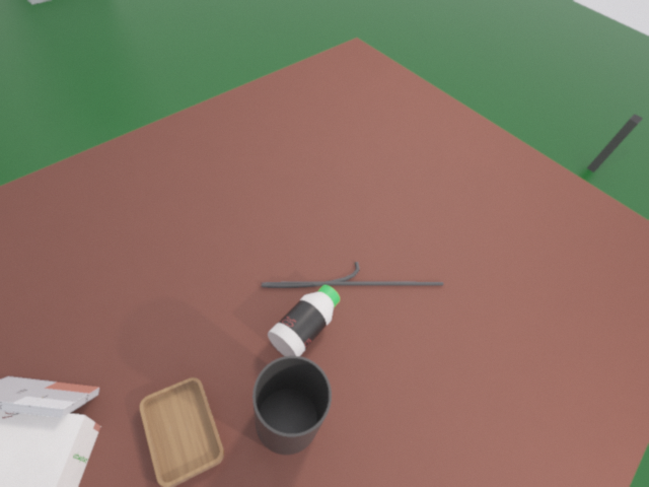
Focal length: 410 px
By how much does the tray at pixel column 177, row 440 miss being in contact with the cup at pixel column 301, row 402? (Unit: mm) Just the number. 38
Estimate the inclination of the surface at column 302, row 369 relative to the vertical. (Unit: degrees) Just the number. 0
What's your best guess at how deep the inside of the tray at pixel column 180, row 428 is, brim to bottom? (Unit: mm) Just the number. 10
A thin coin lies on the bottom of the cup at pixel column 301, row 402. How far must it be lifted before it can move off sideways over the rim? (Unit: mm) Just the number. 103
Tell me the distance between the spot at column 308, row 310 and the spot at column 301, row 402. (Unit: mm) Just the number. 107
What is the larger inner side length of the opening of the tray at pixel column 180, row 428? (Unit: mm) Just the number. 90
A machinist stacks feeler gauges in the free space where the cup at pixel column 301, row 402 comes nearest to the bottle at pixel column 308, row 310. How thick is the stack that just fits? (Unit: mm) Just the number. 28
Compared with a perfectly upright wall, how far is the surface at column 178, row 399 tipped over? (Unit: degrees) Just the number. 90
